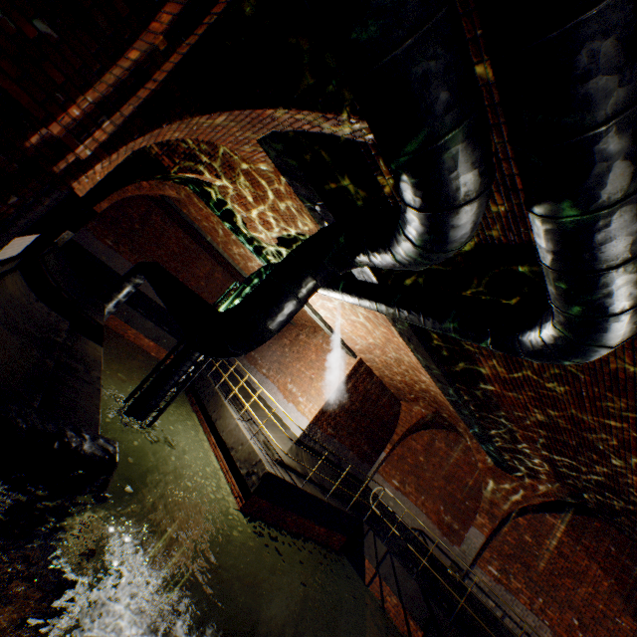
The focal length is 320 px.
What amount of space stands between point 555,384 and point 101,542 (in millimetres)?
12026

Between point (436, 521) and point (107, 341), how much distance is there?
15.6 metres

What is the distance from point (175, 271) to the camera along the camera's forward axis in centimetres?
1728

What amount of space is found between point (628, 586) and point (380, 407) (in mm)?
8313

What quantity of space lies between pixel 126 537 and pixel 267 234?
988 centimetres

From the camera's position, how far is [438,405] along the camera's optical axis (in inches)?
454

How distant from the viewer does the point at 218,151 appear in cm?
645

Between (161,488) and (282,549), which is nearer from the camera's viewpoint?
(282,549)

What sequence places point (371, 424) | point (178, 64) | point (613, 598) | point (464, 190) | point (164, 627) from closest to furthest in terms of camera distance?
point (464, 190), point (178, 64), point (164, 627), point (613, 598), point (371, 424)

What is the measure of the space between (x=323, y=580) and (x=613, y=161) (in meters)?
13.2

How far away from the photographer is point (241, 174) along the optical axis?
668 cm

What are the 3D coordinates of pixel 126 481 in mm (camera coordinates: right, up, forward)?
(-7040, -5980, 11703)

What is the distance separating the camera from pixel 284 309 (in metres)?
3.73

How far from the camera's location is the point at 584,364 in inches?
165

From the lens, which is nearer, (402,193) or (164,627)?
(402,193)

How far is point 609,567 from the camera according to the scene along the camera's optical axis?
8.80 m

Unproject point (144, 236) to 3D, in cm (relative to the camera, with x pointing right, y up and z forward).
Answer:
(-879, 416, 1612)

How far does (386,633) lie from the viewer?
891 centimetres

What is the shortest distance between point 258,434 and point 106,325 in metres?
8.98

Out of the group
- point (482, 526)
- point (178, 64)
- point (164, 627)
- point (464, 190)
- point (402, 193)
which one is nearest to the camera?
point (464, 190)

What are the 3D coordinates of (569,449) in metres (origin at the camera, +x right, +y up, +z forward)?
(5.34, -2.78, 6.76)

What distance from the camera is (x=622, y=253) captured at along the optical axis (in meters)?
2.04

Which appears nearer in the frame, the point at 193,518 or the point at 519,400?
the point at 519,400
